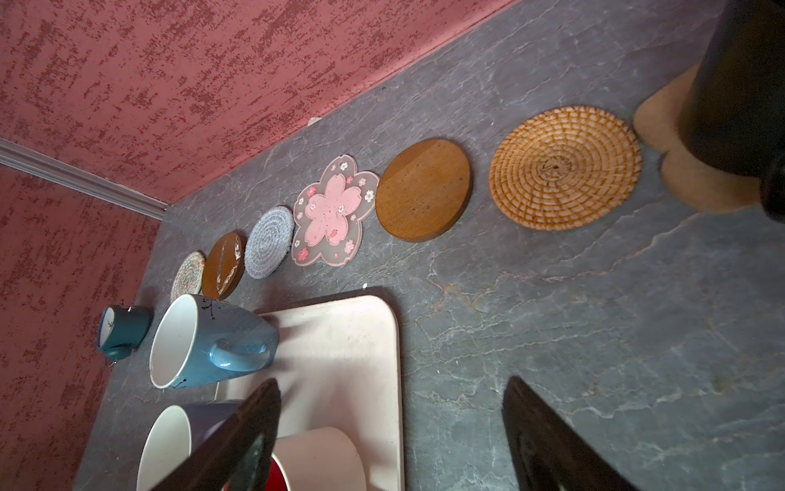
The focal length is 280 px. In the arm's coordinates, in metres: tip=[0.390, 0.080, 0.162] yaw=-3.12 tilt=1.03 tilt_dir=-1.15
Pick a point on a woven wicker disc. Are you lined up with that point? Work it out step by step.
Woven wicker disc: pixel (565, 166)
Spot straight below the gripper: (495, 391)
Offset right in the image ≈ 0.082 m
Offset up in the image ≈ 0.156 m
Image right, in the arm's axes = (cos(yaw), sin(yaw)) = (cos(-3.12), sin(-3.12)) = (-1.000, -0.022)
Image up, in the arm's axes = (-sin(yaw), cos(yaw)) = (0.022, -1.000)
Move = offset right * image right + offset up * image up = 0.082 * (-1.000, -0.022) + 0.156 * (0.022, -1.000) = (-0.079, -0.158) m
Target = tip + move = (0.390, 0.080) + (-0.079, -0.158) = (0.311, -0.078) m
Length of the move = sqrt((-0.079)^2 + (-0.158)^2) = 0.177 m
Lined up (within 0.02 m)? 0.177 >= 0.02, so no
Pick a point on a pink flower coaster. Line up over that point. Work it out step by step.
Pink flower coaster: pixel (336, 201)
Spot straight below the gripper: (495, 391)
Offset right in the image ≈ -0.170 m
Offset up in the image ≈ 0.207 m
Image right, in the arm's axes = (cos(yaw), sin(yaw)) = (cos(-3.12), sin(-3.12)) = (-1.000, -0.022)
Image up, in the arm's axes = (-sin(yaw), cos(yaw)) = (0.022, -1.000)
Move = offset right * image right + offset up * image up = -0.170 * (-1.000, -0.022) + 0.207 * (0.022, -1.000) = (0.175, -0.203) m
Target = tip + move = (0.390, 0.080) + (0.175, -0.203) = (0.565, -0.123) m
Length of the move = sqrt(0.175^2 + (-0.203)^2) = 0.268 m
Lined up before the move (within 0.02 m)? 0.268 >= 0.02, so no
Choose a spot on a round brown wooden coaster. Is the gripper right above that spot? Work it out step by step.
Round brown wooden coaster: pixel (423, 191)
Spot straight below the gripper: (495, 391)
Offset right in the image ≈ -0.041 m
Offset up in the image ≈ 0.172 m
Image right, in the arm's axes = (cos(yaw), sin(yaw)) = (cos(-3.12), sin(-3.12)) = (-1.000, -0.022)
Image up, in the arm's axes = (-sin(yaw), cos(yaw)) = (0.022, -1.000)
Move = offset right * image right + offset up * image up = -0.041 * (-1.000, -0.022) + 0.172 * (0.022, -1.000) = (0.045, -0.171) m
Target = tip + move = (0.390, 0.080) + (0.045, -0.171) = (0.435, -0.091) m
Length of the move = sqrt(0.045^2 + (-0.171)^2) = 0.177 m
Lined up (within 0.02 m)? 0.177 >= 0.02, so no
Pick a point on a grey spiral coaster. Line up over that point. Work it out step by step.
Grey spiral coaster: pixel (265, 249)
Spot straight below the gripper: (495, 391)
Offset right in the image ≈ -0.301 m
Offset up in the image ≈ 0.170 m
Image right, in the arm's axes = (cos(yaw), sin(yaw)) = (cos(-3.12), sin(-3.12)) = (-1.000, -0.022)
Image up, in the arm's axes = (-sin(yaw), cos(yaw)) = (0.022, -1.000)
Move = offset right * image right + offset up * image up = -0.301 * (-1.000, -0.022) + 0.170 * (0.022, -1.000) = (0.305, -0.163) m
Target = tip + move = (0.390, 0.080) + (0.305, -0.163) = (0.695, -0.083) m
Length of the move = sqrt(0.305^2 + (-0.163)^2) = 0.346 m
Lined up before the move (within 0.02 m)? 0.346 >= 0.02, so no
